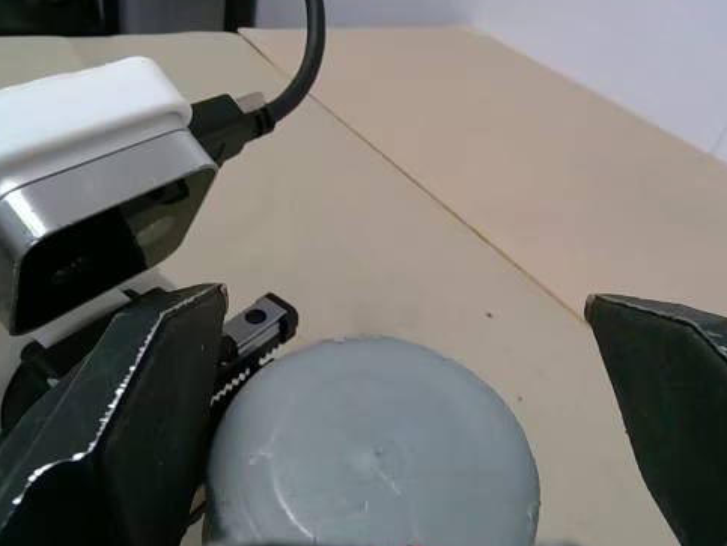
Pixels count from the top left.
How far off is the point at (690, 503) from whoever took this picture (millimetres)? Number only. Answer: 76
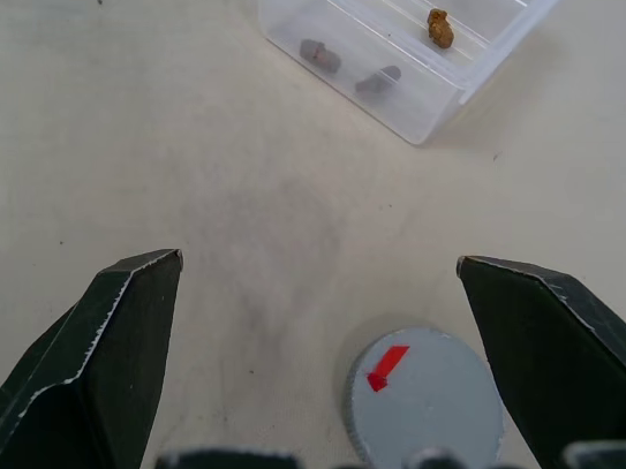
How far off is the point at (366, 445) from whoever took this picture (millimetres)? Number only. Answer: 142
